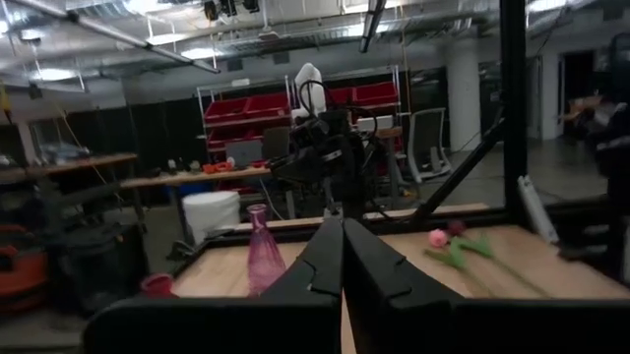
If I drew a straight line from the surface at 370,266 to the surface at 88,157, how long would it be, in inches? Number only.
173.3
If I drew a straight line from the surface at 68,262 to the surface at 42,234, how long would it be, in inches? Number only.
24.1
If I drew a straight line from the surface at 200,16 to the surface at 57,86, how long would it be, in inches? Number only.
90.7
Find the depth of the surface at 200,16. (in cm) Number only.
432.9
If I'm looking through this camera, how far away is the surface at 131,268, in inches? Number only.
88.9
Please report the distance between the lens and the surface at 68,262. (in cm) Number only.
208.2
